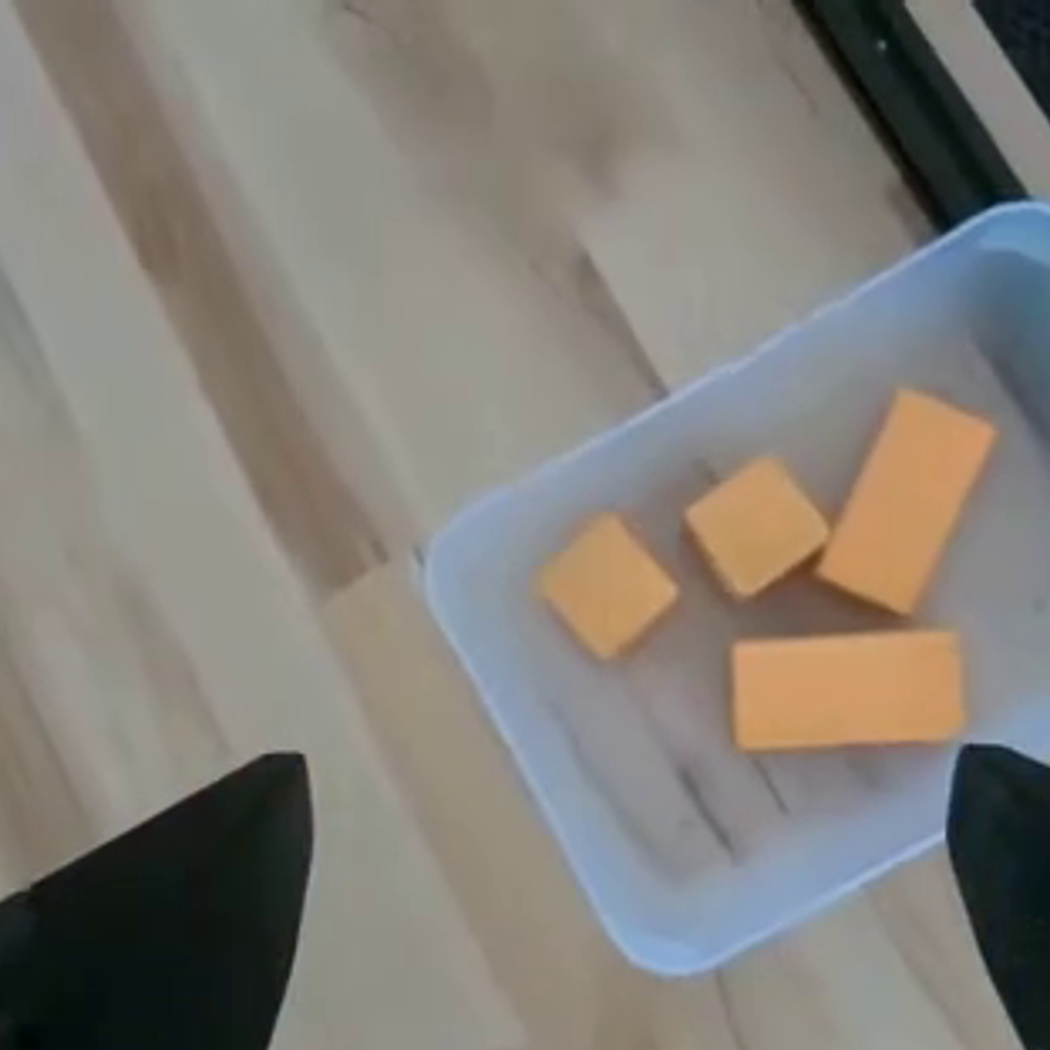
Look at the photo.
**How wide should I open the fingers to get around the orange block at pixel <930, 452> in inches? Leave out the unit.**
1.1

**Could you tell me how long the orange block at pixel <930, 452> is in the real world in inches? Leave out the unit.**
2.4

**What is the distance between the camera and the orange block at pixel <930, 452> in inches? Leave out the unit.**
12.3

**Tell me how wide the small orange-yellow cube at pixel <607, 587> is. Answer in inches. Leave out the unit.**
1.2

